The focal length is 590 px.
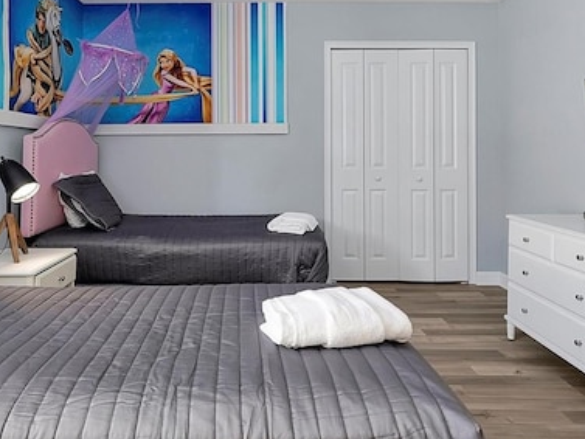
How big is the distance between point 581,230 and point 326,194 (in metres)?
2.39

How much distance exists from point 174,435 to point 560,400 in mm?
2368

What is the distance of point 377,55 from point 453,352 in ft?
9.04

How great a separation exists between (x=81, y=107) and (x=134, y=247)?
1.52 m

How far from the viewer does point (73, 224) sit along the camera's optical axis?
3.95 metres

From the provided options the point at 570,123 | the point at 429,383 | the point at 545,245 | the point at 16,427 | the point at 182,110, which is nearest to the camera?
the point at 16,427

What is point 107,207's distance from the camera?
13.5 feet

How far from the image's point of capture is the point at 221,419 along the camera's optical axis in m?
1.29

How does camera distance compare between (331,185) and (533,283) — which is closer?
(533,283)

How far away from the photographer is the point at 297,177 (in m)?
5.30

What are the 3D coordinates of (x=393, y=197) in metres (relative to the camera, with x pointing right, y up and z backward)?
(0.87, 0.20, -5.41)

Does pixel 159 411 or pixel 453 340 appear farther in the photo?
pixel 453 340

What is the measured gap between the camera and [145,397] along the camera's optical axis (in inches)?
52.8

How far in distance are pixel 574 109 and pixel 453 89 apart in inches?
51.3

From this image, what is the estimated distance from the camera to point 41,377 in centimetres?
141

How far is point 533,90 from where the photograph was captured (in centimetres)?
482

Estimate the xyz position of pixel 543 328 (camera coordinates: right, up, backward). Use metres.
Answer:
(1.36, -0.59, -3.52)

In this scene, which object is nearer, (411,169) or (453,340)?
(453,340)

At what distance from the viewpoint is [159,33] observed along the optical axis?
5.04 m

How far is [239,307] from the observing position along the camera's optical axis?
2155 mm

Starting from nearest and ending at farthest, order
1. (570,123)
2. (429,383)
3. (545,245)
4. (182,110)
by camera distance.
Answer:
1. (429,383)
2. (545,245)
3. (570,123)
4. (182,110)

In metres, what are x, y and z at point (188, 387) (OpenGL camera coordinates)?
(-0.25, -0.40, -1.40)

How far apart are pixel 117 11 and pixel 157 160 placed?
1353 millimetres
